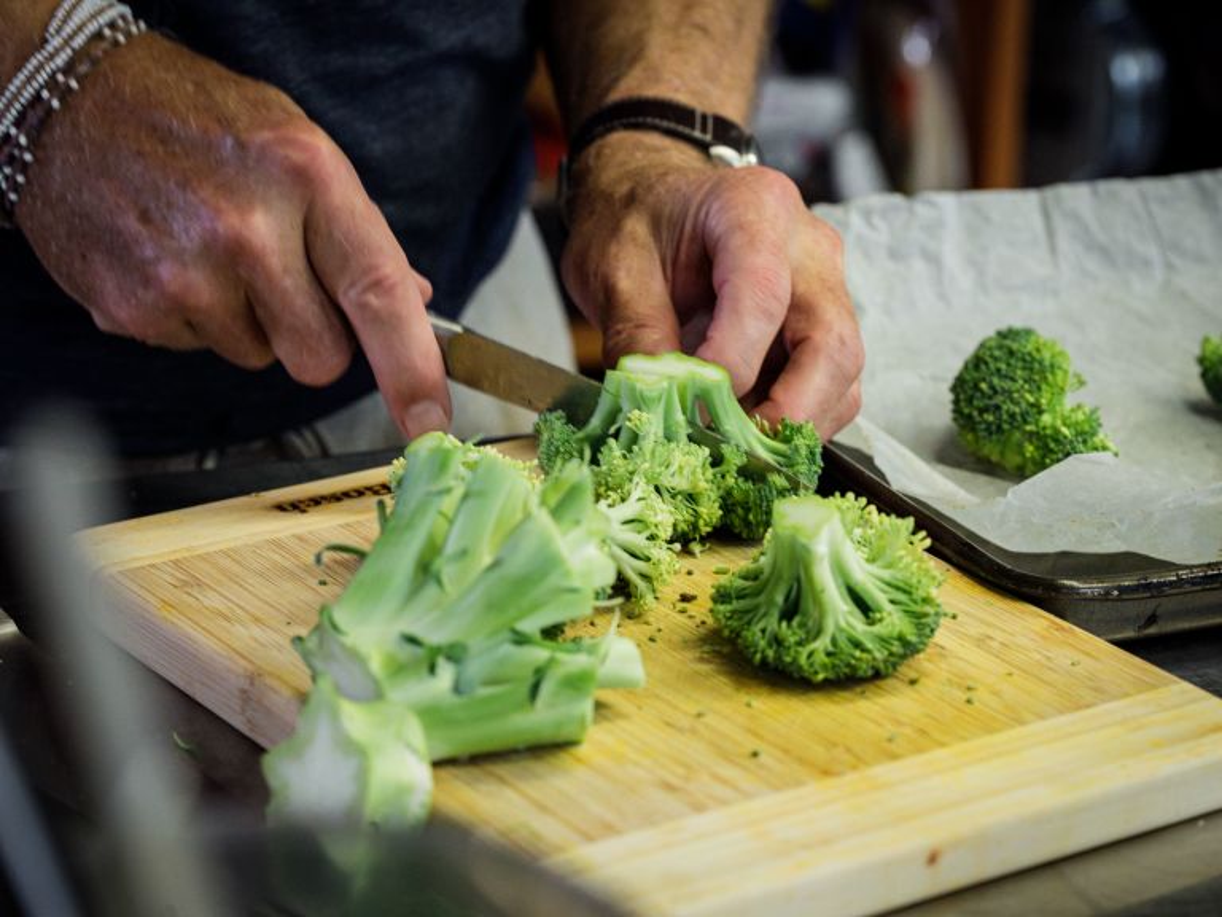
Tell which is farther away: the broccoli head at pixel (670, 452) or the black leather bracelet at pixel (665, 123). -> the black leather bracelet
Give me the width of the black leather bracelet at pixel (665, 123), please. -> 0.014 m
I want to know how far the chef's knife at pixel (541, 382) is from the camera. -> 0.830 m
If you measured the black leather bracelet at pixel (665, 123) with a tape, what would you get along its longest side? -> 0.076 m
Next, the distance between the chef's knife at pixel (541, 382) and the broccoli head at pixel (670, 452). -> 0.080 m
